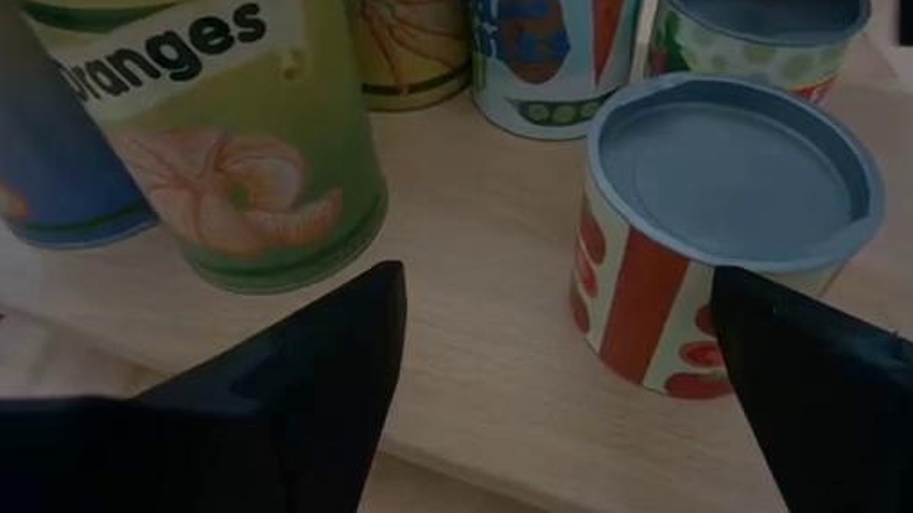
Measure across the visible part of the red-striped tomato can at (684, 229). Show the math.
Physical size ~ 8.1 cm
Endpoints: (585, 334), (804, 103)
Size in the image = sqrt((804 - 585)**2 + (334 - 103)**2) = 318 px
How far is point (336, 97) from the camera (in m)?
0.143
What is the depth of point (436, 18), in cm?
20.9
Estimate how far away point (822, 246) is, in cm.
11.4
